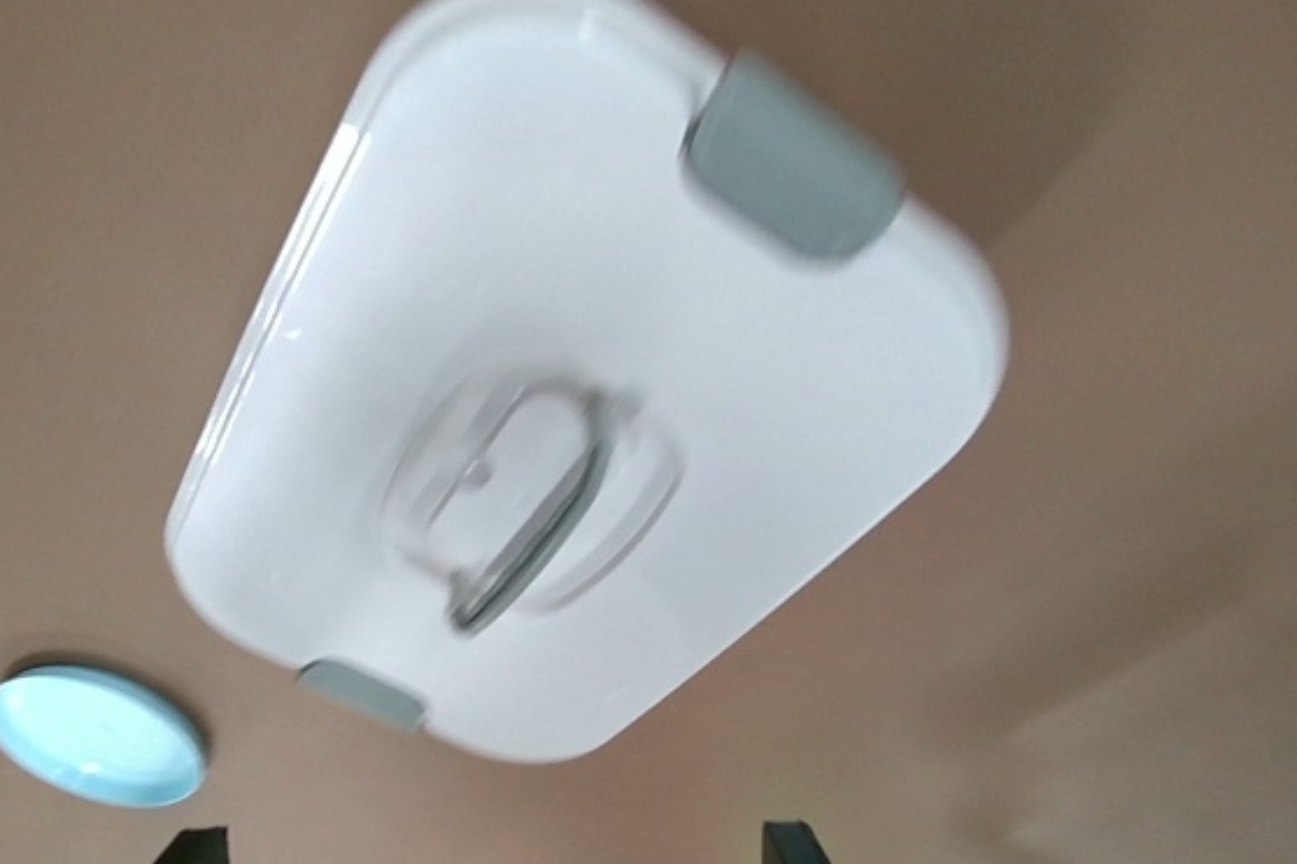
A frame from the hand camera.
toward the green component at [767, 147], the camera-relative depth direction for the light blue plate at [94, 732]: closer
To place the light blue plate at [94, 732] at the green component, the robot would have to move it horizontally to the right in the image.
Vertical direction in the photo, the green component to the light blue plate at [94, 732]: down.
